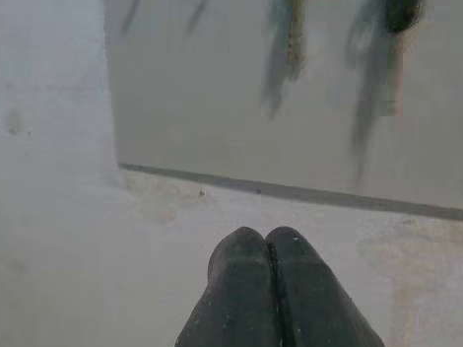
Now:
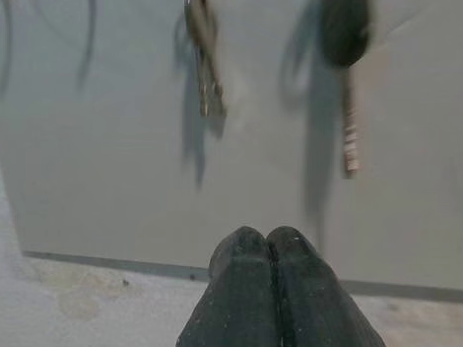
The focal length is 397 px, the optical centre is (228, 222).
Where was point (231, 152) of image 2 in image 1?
[302, 92]
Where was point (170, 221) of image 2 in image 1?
[246, 144]
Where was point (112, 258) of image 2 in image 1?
[193, 172]
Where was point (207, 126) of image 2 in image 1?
[287, 70]
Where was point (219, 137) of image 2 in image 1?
[295, 79]
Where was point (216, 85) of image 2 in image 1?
[299, 38]
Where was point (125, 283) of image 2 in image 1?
[201, 194]
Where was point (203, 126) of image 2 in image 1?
[284, 70]
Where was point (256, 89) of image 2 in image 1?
[329, 44]
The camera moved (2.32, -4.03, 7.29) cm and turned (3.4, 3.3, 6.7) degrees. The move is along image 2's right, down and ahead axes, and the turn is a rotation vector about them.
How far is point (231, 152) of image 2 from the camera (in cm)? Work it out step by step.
Same point in image 1: (302, 92)
Lens distortion: small
With the camera's turn undone = (302, 92) rotated by (-3.4, -3.3, -6.7) degrees = (264, 112)
Disparity in y = 112 - 152 = -40 px
Pixels from centre = 112 - 222 = -110 px
Depth = (focal length * move down - pixels from centre * move ahead) / disparity = (397 * (-4.03) - (-110) * 7.29) / (-40) = (-1599.91 - (-801.9)) / (-40) = -798.01 / (-40) = 20.0 cm
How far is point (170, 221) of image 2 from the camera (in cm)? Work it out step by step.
Same point in image 1: (246, 144)
Lens distortion: small
With the camera's turn undone = (246, 144) rotated by (-3.4, -3.3, -6.7) degrees = (215, 168)
Disparity in y = 168 - 221 = -53 px
Pixels from centre = 168 - 222 = -54 px
Depth = (focal length * move down - pixels from centre * move ahead) / disparity = (397 * (-4.03) - (-54) * 7.29) / (-53) = (-1599.91 - (-393.66)) / (-53) = -1206.25 / (-53) = 22.8 cm
